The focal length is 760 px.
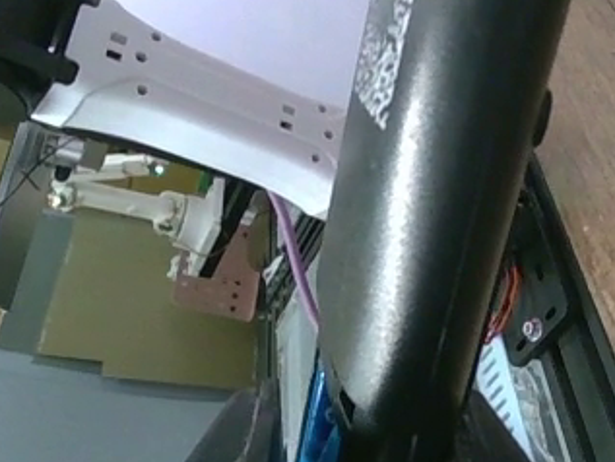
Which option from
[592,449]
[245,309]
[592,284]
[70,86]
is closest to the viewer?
[70,86]

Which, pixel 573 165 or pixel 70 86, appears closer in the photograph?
pixel 70 86

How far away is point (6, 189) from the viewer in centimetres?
105.6

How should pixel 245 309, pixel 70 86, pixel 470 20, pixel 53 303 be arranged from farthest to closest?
1. pixel 53 303
2. pixel 245 309
3. pixel 70 86
4. pixel 470 20

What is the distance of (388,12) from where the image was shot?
0.243ft

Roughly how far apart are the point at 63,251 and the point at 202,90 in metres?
3.37

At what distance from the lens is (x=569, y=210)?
0.51 m

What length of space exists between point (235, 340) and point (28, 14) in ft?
11.32

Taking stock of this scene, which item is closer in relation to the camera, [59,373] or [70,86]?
[70,86]

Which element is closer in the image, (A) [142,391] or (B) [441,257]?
(B) [441,257]

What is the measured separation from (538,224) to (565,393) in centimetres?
12.0

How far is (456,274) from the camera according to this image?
70 millimetres

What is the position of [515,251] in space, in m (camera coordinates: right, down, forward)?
(0.151, 0.015, 0.540)

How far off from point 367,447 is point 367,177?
2.7 cm

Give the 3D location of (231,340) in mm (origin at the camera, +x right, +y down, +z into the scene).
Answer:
(-354, 521, 3764)

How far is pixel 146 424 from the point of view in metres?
3.58

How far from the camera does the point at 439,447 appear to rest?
7.8cm

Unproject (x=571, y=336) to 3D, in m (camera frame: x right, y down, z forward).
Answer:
(0.168, 0.068, 0.476)

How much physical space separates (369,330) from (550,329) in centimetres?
43.9

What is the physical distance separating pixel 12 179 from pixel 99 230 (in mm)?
2650

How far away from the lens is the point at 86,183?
1.45m

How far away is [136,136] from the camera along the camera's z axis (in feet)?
1.44

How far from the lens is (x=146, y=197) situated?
1.53 meters
